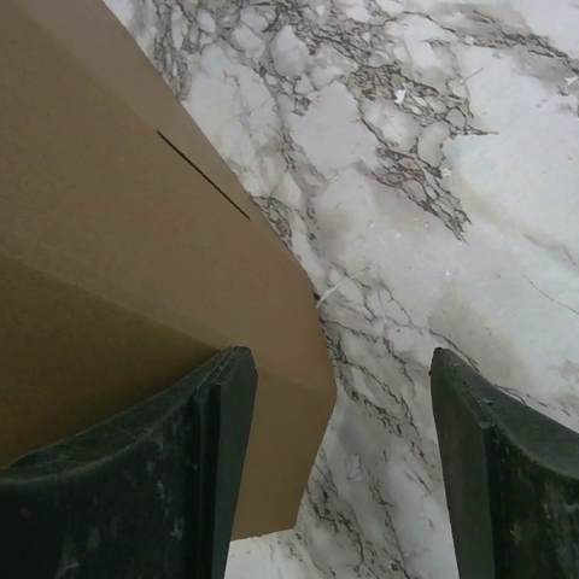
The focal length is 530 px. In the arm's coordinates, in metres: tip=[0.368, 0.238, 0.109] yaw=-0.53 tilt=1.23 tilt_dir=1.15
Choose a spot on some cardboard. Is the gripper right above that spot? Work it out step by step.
Cardboard: at (66, 253)
Where the gripper would land: (408, 402)
Offset right in the picture ≈ -0.035 m
Offset up in the picture ≈ 0.010 m
Picture right, in the arm's axes = (cos(yaw), sin(yaw)) = (cos(-0.53), sin(-0.53)) = (0.863, -0.506)
Picture up, in the arm's axes = (-sin(yaw), cos(yaw)) = (0.506, 0.863)
Move = offset right * picture right + offset up * picture up = -0.035 * (0.863, -0.506) + 0.010 * (0.506, 0.863) = (-0.025, 0.026) m
Target = tip + move = (0.368, 0.238) + (-0.025, 0.026) = (0.343, 0.264) m
Length of the move = sqrt((-0.025)^2 + 0.026^2) = 0.036 m
Lined up (within 0.02 m)? 0.036 >= 0.02, so no
